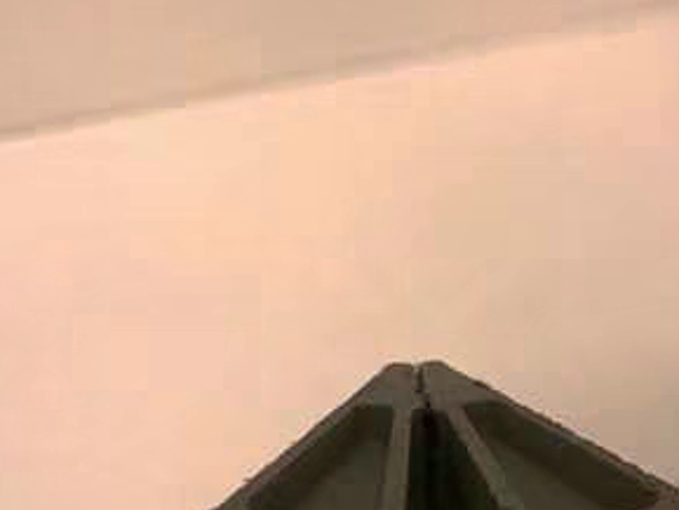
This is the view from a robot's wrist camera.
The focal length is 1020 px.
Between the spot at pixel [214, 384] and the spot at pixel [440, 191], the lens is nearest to the spot at pixel [214, 384].
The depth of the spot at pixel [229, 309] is 0.552 m.
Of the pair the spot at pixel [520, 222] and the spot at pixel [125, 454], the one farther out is the spot at pixel [520, 222].
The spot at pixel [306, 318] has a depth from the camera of 0.550 m.
